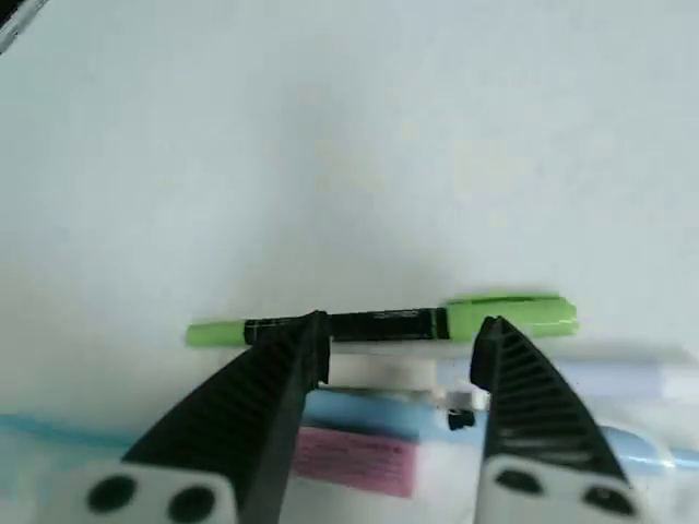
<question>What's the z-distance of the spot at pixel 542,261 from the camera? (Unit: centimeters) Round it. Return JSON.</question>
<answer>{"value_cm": 18}</answer>
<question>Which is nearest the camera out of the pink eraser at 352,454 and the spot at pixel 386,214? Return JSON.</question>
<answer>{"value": "pink eraser at 352,454"}</answer>
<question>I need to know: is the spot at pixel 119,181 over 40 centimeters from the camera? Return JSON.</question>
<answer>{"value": false}</answer>
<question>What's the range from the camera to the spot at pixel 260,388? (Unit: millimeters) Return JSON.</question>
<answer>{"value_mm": 104}</answer>
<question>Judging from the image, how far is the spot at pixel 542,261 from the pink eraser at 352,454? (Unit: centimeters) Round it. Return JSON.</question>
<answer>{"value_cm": 10}</answer>
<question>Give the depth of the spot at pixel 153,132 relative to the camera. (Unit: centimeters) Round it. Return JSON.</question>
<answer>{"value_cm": 25}</answer>
